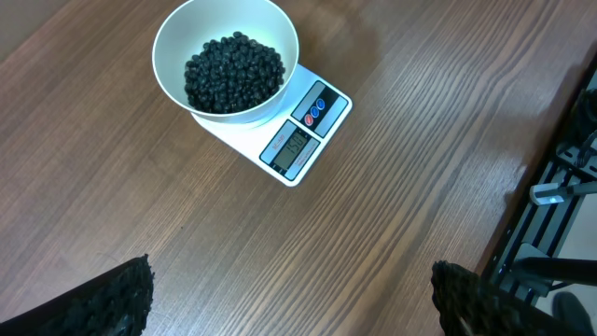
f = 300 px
the white bowl at (206, 20) along-axis offset from the fingertips: 36 centimeters
measured fingertip distance to the scale at (283, 143): 32 centimeters
the white bowl at (206, 20) above/below tool axis (wrist cam): 7 centimeters up
fingertip-to-white bowl at (206, 20) lateral offset: 12 centimeters left
